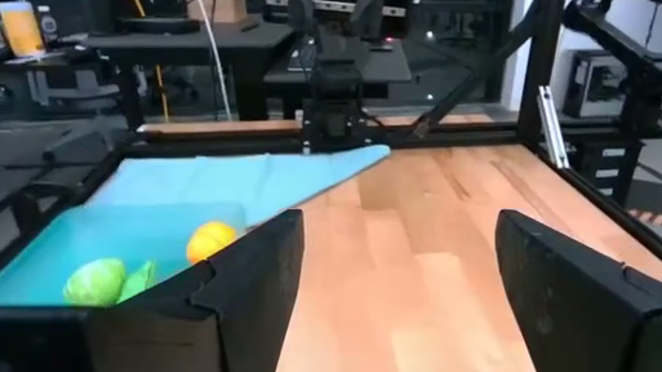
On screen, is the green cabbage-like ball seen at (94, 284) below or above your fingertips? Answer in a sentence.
In the image, the green cabbage-like ball seen at (94, 284) is below the fingertips.
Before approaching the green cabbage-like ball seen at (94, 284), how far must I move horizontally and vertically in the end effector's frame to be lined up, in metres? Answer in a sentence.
The in-plane displacement from the gripper axis to the green cabbage-like ball seen at (94, 284) amounts to 0.252 metres to the left and 0.180 metres down.
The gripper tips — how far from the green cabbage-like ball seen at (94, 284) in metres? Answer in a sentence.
Distance from the claw tips to the green cabbage-like ball seen at (94, 284) is estimated at 0.375 metres.
